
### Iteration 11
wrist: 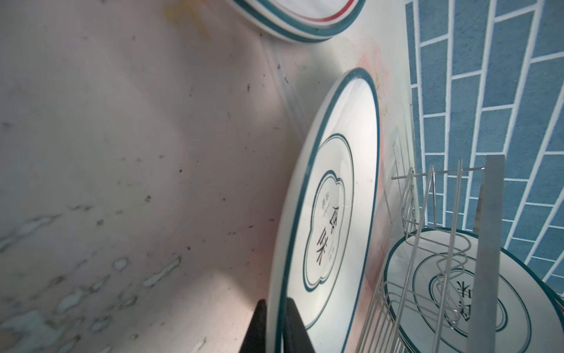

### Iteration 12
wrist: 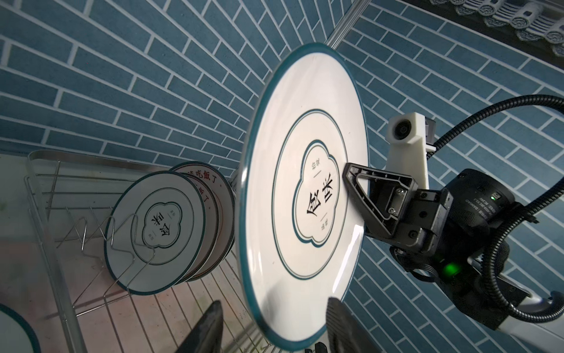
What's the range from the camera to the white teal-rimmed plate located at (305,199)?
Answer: 13.0 centimeters.
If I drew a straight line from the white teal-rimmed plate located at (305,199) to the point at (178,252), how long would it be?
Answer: 25.8 centimeters.
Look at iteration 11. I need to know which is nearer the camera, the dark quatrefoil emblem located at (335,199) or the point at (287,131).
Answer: The point at (287,131).
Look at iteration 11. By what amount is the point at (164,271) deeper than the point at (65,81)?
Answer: 2.6 centimeters.
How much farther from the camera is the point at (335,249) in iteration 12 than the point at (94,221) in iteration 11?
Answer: 10.3 centimeters.
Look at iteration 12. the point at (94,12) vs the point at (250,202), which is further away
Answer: The point at (94,12).
